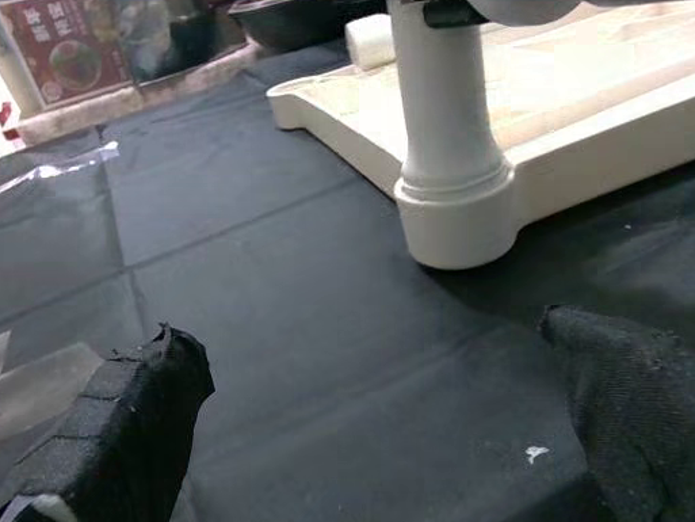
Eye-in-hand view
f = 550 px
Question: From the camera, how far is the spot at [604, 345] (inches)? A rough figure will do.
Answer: 3 inches, roughly.

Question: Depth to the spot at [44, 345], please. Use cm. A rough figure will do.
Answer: Close to 29 centimeters.

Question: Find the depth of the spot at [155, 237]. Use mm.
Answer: It's about 375 millimeters away.

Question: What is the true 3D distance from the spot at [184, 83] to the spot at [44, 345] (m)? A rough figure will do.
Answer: My estimate is 0.94 meters.

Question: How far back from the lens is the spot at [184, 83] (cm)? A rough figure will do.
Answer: Around 112 centimeters.

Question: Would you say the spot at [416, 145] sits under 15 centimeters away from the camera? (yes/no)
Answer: no

